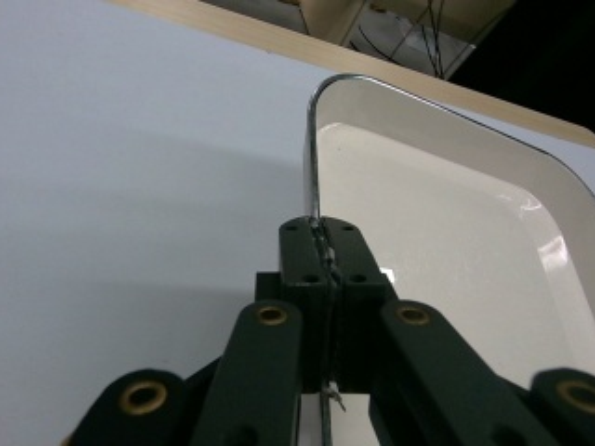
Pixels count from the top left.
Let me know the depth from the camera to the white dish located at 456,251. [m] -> 0.163
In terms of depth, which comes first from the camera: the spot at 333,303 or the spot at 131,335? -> spot at 333,303
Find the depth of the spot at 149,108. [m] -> 0.253
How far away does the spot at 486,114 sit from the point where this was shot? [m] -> 0.537
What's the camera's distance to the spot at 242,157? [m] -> 0.263
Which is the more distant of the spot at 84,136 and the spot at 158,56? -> spot at 158,56
